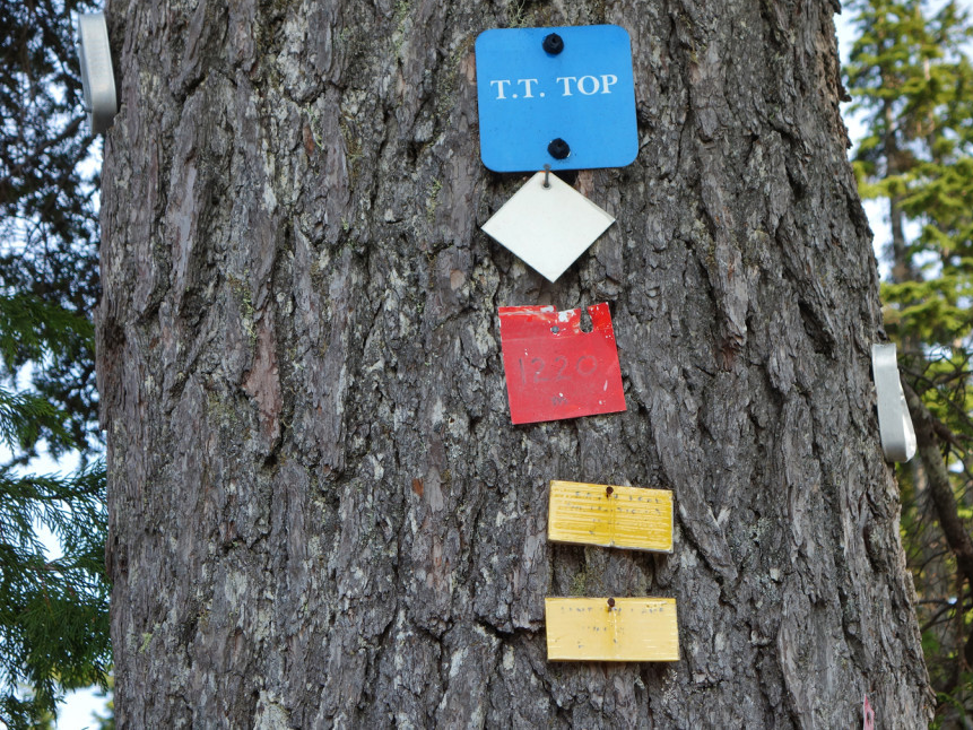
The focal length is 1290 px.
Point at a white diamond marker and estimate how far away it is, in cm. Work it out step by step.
Location: (547, 225)
Edge pixels: (480, 227), (613, 224)
Size in the image = √((613 - 480)² + (227 - 224)²) = 133 px
Actual size ≈ 9.2 cm
Depth = focal length · actual size / size in the image = 1290 · 9.2 / 133 = 89.2 cm
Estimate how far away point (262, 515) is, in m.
0.877
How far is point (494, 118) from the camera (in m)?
0.916
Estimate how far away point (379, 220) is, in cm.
90.0
